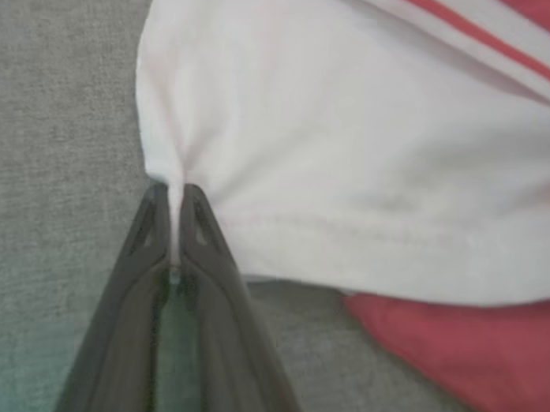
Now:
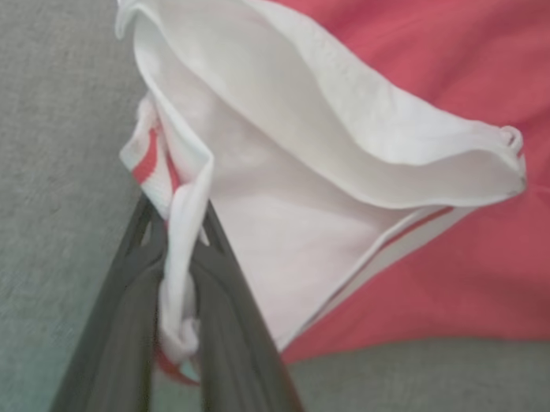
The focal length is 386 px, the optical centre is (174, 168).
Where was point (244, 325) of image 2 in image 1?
on the gripper
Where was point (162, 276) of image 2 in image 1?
moved
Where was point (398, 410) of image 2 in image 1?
out of view
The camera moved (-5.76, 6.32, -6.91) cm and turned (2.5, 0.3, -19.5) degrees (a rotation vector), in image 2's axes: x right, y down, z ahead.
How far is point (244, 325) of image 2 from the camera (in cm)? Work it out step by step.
In image 1: it moves with the camera, so can't triangulate
Depth by eye: about 6.5 cm
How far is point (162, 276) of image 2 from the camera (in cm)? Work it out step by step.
In image 1: it moved, so can't triangulate
Depth by eye: about 7.7 cm
